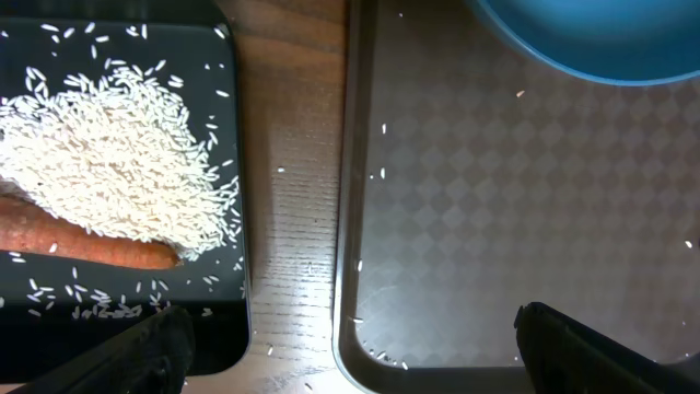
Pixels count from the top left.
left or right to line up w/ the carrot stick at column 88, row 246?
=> left
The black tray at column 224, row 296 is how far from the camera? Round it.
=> approximately 22 centimetres
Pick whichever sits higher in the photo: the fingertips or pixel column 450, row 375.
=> the fingertips
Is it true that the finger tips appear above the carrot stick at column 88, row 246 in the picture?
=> no
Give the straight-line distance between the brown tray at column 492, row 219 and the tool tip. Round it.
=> approximately 15 centimetres
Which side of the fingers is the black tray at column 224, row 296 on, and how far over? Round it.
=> left: 8 centimetres
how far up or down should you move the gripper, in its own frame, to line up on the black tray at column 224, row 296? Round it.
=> down: 8 centimetres
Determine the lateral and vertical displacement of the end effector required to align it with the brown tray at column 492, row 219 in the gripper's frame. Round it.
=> right: 9 centimetres; down: 4 centimetres
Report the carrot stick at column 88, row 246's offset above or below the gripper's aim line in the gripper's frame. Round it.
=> down: 3 centimetres
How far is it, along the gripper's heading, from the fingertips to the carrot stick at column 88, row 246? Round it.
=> approximately 8 centimetres
